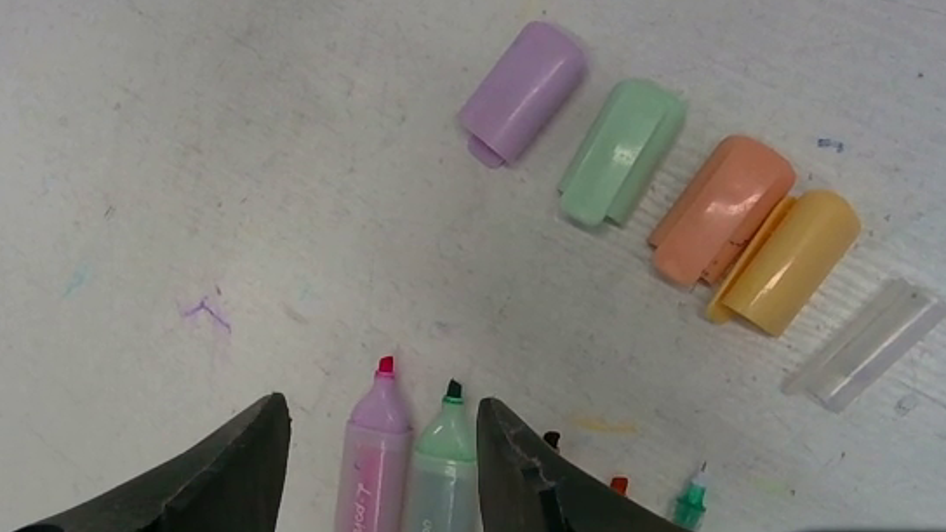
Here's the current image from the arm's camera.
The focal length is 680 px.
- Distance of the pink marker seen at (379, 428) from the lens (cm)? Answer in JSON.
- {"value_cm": 24.2}
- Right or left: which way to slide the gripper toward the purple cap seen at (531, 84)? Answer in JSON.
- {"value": "right"}
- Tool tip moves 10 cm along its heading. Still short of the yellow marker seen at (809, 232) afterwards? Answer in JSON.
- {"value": false}
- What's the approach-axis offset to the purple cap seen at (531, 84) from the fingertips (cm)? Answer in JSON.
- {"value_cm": 11.3}
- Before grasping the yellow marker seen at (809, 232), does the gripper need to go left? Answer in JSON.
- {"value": false}
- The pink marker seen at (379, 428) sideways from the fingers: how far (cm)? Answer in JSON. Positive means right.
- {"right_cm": -0.4}
